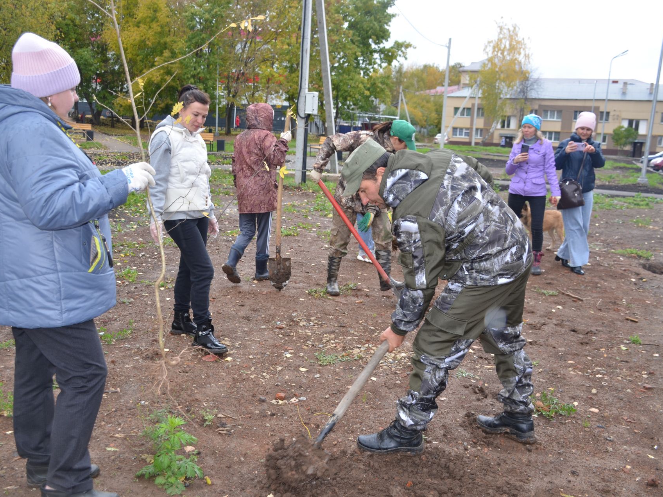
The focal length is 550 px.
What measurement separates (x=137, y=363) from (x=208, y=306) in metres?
0.67

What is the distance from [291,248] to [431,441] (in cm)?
481

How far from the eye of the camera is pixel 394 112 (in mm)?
60308

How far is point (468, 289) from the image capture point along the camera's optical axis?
2.93 m

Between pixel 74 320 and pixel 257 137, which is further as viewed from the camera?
pixel 257 137

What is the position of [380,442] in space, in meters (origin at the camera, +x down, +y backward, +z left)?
(1.10, -3.16, -0.28)

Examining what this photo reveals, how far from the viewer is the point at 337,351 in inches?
181

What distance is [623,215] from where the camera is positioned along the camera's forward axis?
12.9 meters

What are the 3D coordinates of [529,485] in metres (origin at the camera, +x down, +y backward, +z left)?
(1.27, -2.98, -1.06)

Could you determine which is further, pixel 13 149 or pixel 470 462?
pixel 470 462

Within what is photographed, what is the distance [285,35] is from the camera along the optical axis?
85.0ft

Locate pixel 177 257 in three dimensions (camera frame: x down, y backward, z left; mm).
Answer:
(113, -7066, 1972)

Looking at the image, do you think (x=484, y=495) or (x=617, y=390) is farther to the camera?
(x=617, y=390)

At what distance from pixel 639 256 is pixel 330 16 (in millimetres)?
22492

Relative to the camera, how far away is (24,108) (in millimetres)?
2224

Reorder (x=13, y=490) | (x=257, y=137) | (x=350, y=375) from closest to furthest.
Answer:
(x=13, y=490)
(x=350, y=375)
(x=257, y=137)

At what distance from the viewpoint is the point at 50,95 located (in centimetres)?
232

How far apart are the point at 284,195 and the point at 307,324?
7.64 metres

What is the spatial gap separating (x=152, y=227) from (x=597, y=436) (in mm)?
3224

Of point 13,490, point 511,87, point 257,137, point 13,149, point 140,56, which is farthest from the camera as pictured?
point 511,87

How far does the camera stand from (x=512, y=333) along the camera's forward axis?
10.6 ft

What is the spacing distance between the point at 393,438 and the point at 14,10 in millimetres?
21880

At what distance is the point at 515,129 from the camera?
213 feet
